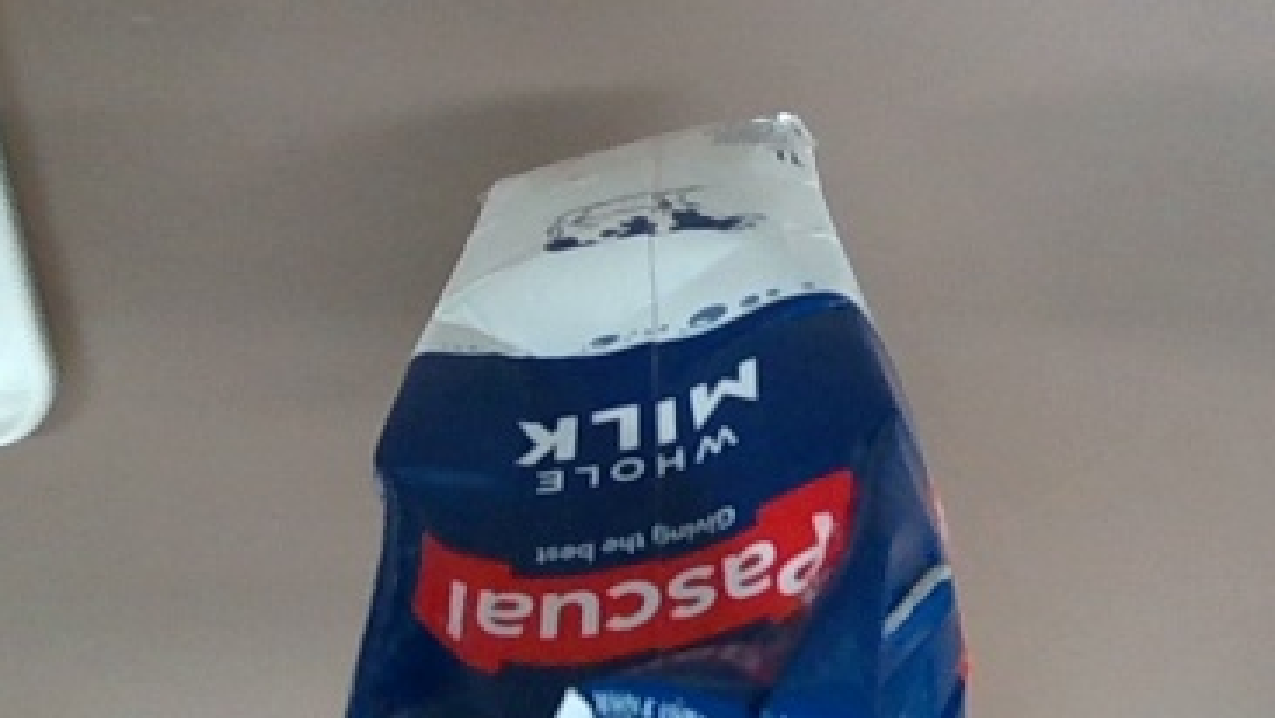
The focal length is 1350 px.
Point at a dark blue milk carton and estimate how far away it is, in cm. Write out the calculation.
Pixel: (667, 615)
Endpoints: (352, 699), (943, 547)
Apparent size = sqrt((943 - 352)**2 + (699 - 547)**2) = 610 px
Actual size ~ 6.3 cm
Distance from the camera = focal length * actual size / apparent size = 1350 * 6.3 / 610 = 13.9 cm
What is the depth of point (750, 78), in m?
0.458
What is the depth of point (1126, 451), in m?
0.503
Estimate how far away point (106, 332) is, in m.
0.515
